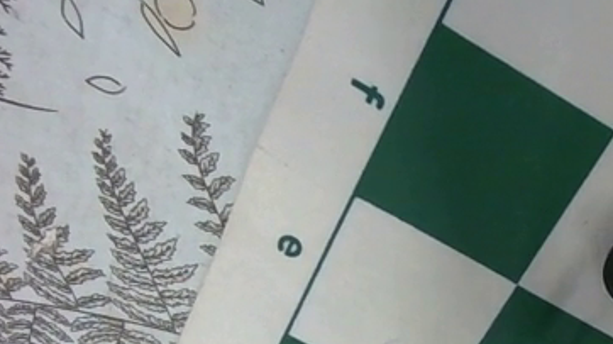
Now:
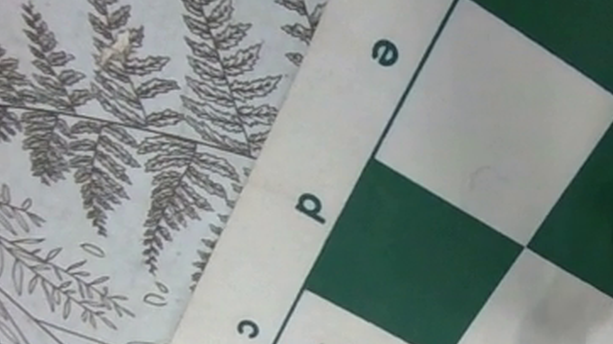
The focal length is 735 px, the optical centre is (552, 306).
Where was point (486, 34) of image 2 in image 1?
[382, 229]
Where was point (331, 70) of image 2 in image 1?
[241, 260]
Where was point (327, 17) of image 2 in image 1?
[234, 216]
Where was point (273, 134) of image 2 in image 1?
[194, 314]
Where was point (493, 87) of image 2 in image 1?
[393, 272]
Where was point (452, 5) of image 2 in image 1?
[348, 206]
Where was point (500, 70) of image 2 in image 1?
[398, 258]
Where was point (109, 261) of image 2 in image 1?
out of view
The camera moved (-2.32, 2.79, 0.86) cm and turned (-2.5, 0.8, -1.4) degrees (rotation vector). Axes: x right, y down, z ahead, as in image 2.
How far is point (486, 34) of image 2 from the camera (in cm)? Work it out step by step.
Match in image 1: (382, 229)
Lens distortion: small
Without the rotation = (382, 229) rotated by (2.5, -0.8, 1.4) degrees = (372, 192)
Parallax in y = 192 − 34 = 158 px
Pixels from centre = 192 − 306 = -114 px
Depth = (focal length × move down − pixels from centre × move ahead) / parallax = (735 × 2.79 − (-114) × 0.86) / 158 = (2050.65 − (-98.04)) / 158 = 2148.69 / 158 = 13.6 cm
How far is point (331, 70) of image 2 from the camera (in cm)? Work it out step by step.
Match in image 1: (241, 260)
Lens distortion: small
Without the rotation = (241, 260) rotated by (2.5, -0.8, 1.4) degrees = (229, 220)
Parallax in y = 220 − 70 = 150 px
Pixels from centre = 220 − 306 = -86 px
Depth = (focal length × move down − pixels from centre × move ahead) / parallax = (735 × 2.79 − (-86) × 0.86) / 150 = (2050.65 − (-73.96)) / 150 = 2124.61 / 150 = 14.2 cm
